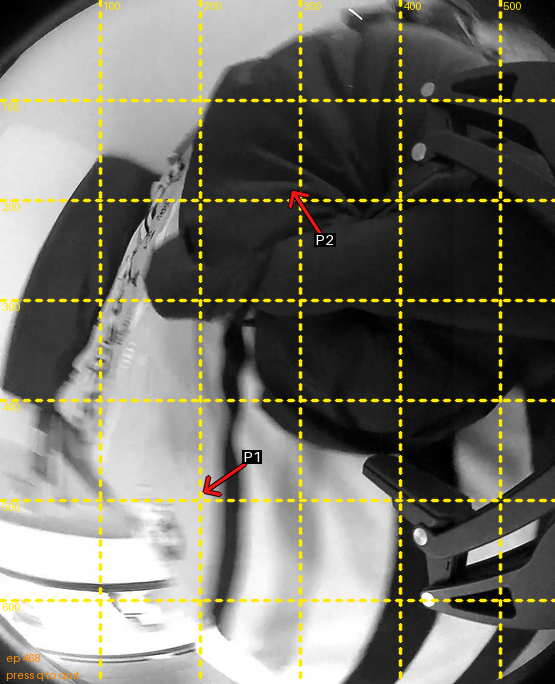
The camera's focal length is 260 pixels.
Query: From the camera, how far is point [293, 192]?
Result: Roughly 4.5 inches.
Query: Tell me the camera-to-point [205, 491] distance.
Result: Close to 9.0 inches.
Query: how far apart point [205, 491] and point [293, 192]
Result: It's about 10.5 inches.
